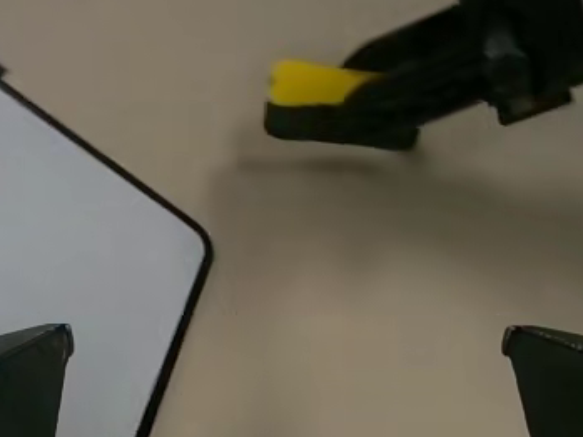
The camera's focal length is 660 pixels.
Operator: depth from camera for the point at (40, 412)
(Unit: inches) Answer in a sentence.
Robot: Seen from the camera, the point at (40, 412) lies at a depth of 3.3 in.
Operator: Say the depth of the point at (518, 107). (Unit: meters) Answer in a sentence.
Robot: From the lens, the point at (518, 107) is about 0.272 m away.
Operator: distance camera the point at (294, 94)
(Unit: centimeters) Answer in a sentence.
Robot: The distance from the camera to the point at (294, 94) is 28.1 cm.
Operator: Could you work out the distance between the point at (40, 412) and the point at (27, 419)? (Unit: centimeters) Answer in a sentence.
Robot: The point at (40, 412) and the point at (27, 419) are 0.6 cm apart.
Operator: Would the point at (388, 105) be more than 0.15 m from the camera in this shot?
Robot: yes
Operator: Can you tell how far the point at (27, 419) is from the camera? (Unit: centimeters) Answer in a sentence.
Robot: The point at (27, 419) sits 7.8 cm from the camera.
